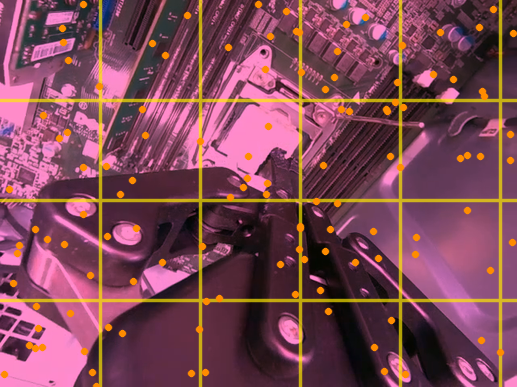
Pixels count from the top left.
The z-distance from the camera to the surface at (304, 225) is twelve centimetres.
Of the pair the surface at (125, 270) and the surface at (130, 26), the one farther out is the surface at (130, 26).
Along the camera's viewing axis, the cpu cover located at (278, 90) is twenty centimetres out.
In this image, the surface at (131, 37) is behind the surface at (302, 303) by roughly eleven centimetres.
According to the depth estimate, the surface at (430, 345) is nine centimetres from the camera.
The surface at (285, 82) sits twenty centimetres from the camera.
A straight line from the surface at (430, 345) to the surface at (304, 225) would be five centimetres long.
